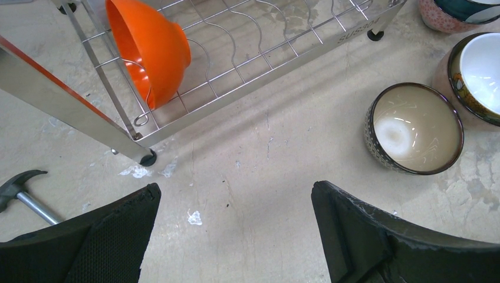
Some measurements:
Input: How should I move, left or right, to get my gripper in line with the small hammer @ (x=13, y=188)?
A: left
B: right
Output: A
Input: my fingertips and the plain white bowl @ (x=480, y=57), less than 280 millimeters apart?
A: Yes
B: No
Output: B
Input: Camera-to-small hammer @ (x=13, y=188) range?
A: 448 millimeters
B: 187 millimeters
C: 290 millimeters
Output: C
